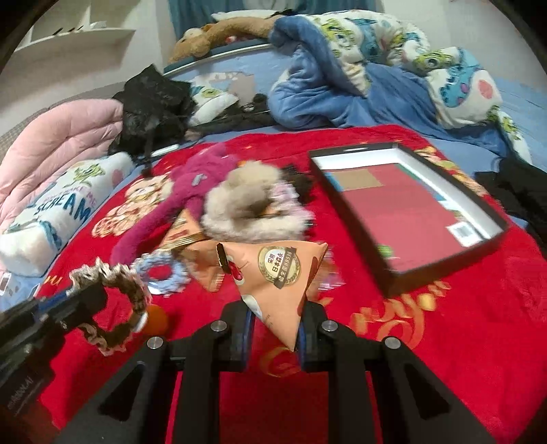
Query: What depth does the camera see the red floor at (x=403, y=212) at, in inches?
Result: 9.7in, roughly.
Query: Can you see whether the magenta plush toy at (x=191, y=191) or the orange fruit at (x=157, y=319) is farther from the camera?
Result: The magenta plush toy is deeper.
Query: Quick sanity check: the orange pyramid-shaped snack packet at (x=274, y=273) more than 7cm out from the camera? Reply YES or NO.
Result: YES
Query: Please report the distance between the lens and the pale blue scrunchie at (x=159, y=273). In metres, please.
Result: It's about 0.225m away.
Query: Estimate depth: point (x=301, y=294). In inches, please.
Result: Point (x=301, y=294) sits about 3.5in away.
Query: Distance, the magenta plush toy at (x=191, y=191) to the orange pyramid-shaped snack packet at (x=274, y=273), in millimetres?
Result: Around 198mm.
